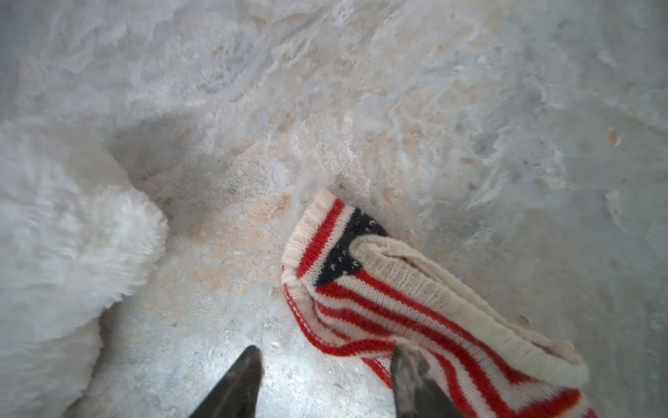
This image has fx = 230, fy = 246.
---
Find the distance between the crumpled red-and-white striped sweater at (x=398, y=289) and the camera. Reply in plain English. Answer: From where the picture was taken, the crumpled red-and-white striped sweater at (x=398, y=289) is about 144 mm away.
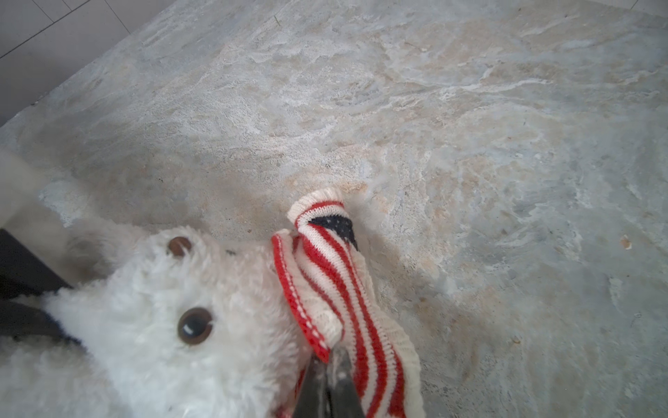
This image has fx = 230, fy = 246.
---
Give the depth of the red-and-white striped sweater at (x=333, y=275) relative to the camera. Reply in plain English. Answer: The distance from the camera to the red-and-white striped sweater at (x=333, y=275) is 112 mm.
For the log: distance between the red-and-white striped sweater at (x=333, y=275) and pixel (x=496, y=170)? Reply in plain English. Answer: The 3D distance between the red-and-white striped sweater at (x=333, y=275) and pixel (x=496, y=170) comes to 220 mm.
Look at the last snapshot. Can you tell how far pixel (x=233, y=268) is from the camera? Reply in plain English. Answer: The distance between the lens and pixel (x=233, y=268) is 123 mm.
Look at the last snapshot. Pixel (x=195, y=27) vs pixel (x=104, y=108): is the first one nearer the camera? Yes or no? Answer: no
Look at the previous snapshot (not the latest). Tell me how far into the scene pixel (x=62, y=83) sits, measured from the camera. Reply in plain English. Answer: The image puts pixel (x=62, y=83) at a depth of 246 mm.
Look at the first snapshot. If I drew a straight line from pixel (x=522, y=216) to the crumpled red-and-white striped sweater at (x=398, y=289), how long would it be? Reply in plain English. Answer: The distance separating pixel (x=522, y=216) and the crumpled red-and-white striped sweater at (x=398, y=289) is roughly 94 mm.
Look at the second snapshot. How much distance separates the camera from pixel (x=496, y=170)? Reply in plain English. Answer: By my estimate, pixel (x=496, y=170) is 233 mm from the camera.
